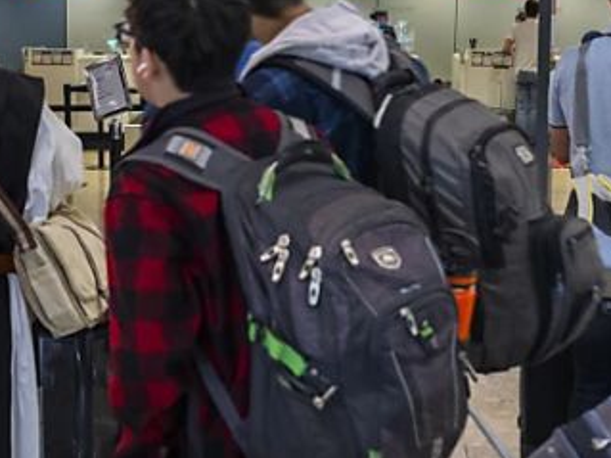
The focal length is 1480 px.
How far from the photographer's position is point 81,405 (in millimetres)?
3652

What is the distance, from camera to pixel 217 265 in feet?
6.58

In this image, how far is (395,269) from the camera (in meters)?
1.87

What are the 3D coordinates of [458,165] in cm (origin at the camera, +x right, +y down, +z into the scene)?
(26, -11, 248)

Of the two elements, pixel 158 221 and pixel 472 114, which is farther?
pixel 472 114

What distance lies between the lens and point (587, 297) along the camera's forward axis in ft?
8.84

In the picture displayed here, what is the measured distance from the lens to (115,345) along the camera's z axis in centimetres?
203

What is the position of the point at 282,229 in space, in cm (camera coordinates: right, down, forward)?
(-3, 0, 190)

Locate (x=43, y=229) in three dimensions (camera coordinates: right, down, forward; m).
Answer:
(-0.61, 0.00, 3.45)

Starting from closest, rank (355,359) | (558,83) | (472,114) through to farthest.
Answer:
(355,359)
(472,114)
(558,83)

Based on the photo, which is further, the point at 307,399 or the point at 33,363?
the point at 33,363

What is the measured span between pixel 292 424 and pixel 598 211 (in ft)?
7.30

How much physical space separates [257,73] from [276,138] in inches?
19.1

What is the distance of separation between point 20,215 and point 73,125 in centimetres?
1388

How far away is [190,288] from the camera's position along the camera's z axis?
6.57ft

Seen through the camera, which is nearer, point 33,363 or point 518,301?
point 518,301

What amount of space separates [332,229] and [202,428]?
37 centimetres

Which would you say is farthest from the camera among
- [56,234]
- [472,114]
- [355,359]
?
[56,234]

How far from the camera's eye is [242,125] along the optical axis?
6.93 ft

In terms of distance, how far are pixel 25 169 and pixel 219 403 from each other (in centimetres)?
155

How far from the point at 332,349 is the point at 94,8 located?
23.9 metres

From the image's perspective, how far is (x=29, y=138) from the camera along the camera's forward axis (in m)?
3.46

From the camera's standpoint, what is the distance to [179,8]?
82.6 inches
